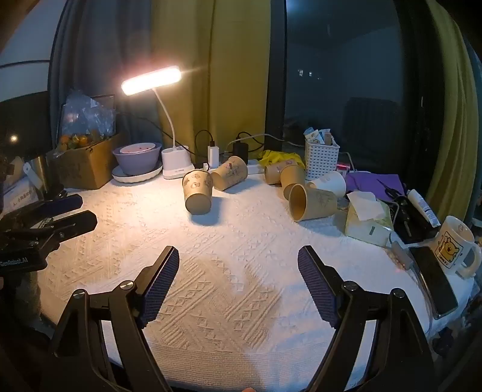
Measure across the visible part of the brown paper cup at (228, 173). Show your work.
True span ≈ 6.1 cm
Edges: (223, 163), (234, 184)
Span in pixels = √((234 - 223)² + (184 - 163)²) = 24 px
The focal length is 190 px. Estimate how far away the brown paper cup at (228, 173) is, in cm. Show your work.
Distance = focal length × true span / span in pixels = 190 × 6.1 / 24 = 48.3 cm
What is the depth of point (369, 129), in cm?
68.2
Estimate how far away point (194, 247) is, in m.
0.284
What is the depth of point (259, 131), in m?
0.578
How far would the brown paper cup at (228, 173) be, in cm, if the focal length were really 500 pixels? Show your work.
Distance = focal length × true span / span in pixels = 500 × 6.1 / 24 = 127.1 cm
